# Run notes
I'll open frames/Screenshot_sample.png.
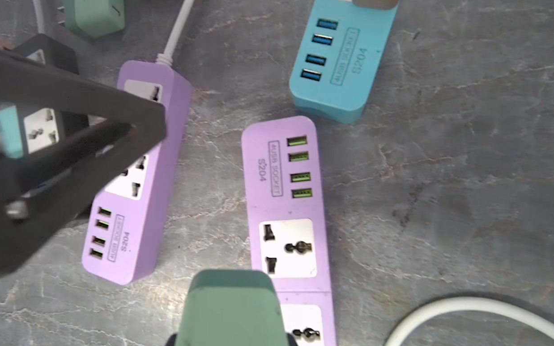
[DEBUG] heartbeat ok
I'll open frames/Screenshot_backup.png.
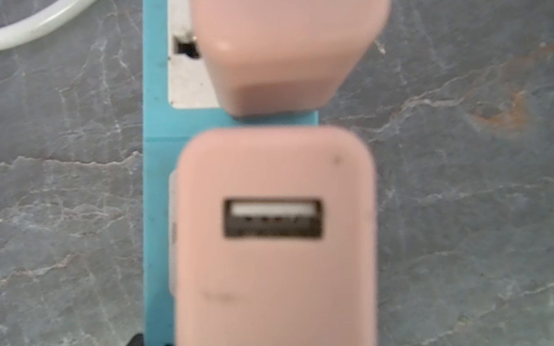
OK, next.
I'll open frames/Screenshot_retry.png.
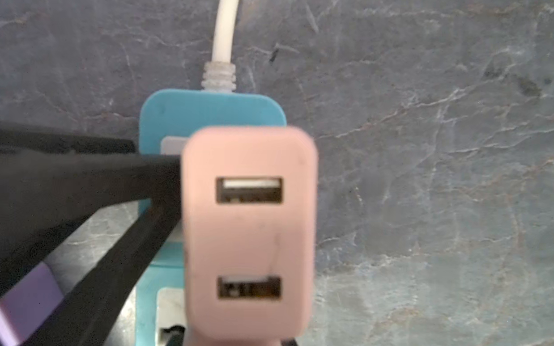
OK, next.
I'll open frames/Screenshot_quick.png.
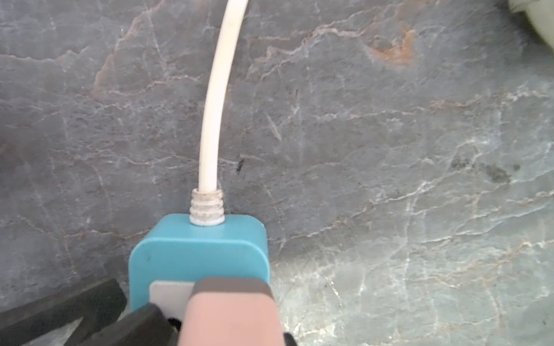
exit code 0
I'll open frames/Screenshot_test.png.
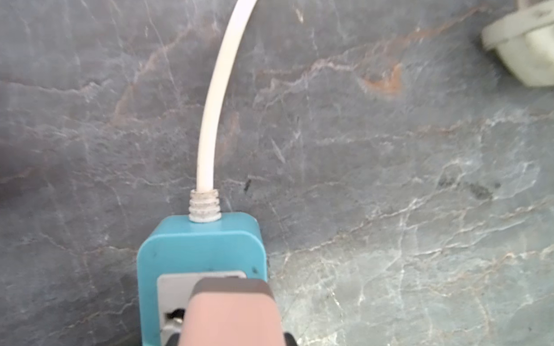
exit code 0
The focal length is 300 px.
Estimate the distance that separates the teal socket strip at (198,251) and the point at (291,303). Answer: Approximately 62 millimeters.
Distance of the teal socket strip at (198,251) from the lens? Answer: Maybe 108 millimeters.
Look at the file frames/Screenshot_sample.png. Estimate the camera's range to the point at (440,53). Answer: Maybe 219 millimeters.
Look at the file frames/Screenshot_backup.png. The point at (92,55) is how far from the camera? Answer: Estimated at 111 millimeters.
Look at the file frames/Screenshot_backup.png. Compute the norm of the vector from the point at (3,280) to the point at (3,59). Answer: They're about 85 millimeters apart.
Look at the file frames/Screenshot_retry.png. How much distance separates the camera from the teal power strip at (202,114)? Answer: The teal power strip at (202,114) sits about 96 millimeters away.
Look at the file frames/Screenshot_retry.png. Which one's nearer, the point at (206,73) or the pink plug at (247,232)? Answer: The pink plug at (247,232) is closest.
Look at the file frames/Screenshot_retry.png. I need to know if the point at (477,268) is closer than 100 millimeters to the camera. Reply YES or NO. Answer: NO
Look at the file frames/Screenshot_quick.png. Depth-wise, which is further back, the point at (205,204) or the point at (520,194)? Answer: Looks like the point at (520,194).
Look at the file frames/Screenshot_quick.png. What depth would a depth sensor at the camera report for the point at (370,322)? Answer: 145 millimeters from the camera.
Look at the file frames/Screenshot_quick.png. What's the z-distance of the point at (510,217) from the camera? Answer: It's 148 millimeters away.
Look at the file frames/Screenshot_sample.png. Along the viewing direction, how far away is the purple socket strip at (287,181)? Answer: Roughly 197 millimeters from the viewpoint.
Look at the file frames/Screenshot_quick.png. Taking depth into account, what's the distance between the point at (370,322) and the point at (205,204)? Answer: ~92 millimeters
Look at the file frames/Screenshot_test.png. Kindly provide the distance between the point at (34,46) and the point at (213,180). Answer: About 100 millimeters, straight-line.
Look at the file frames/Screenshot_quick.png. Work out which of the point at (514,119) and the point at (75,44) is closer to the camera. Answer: Should be the point at (75,44).
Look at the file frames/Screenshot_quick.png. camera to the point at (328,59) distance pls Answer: Approximately 130 millimeters.
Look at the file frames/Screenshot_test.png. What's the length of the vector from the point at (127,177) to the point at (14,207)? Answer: Around 56 millimeters, point to point.
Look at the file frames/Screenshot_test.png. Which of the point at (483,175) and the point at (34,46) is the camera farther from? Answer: The point at (483,175) is deeper.
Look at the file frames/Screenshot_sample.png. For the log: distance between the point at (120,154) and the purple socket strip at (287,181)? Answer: ~108 millimeters
